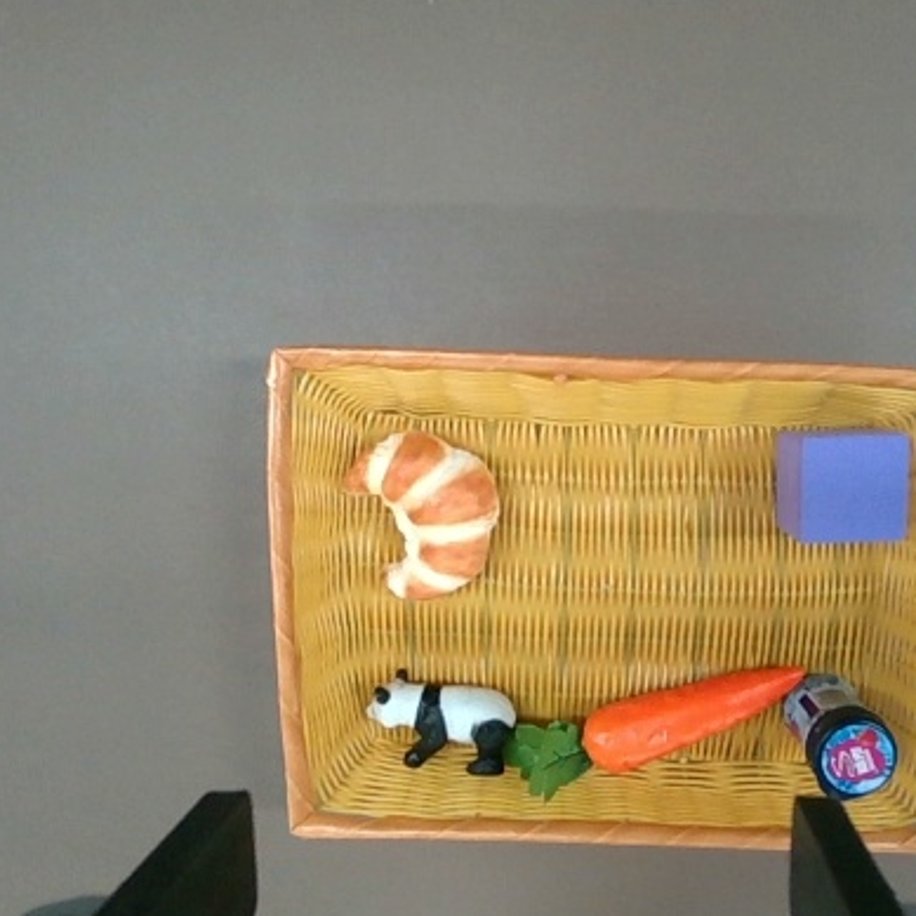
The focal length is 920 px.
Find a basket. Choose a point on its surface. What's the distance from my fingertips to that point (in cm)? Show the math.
Where the fingertips would meet: pixel (522, 849), depth ~ 16.4 cm
Basket: pixel (644, 571), depth ~ 57.5 cm
Ahead = object depth - fingertip depth = 57.5 - 16.4 = 41.1 cm
Right of the fingertips ~ 5.1 cm
Down from the fingertips ~ -2.1 cm
Straight-line distance = sqrt(ahead**2 + right**2 + down**2) = sqrt(41.1**2 + 5.1**2 + (-2.1)**2) = 41.5 cm
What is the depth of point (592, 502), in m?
0.57
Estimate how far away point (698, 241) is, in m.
0.56
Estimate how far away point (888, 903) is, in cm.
11.7
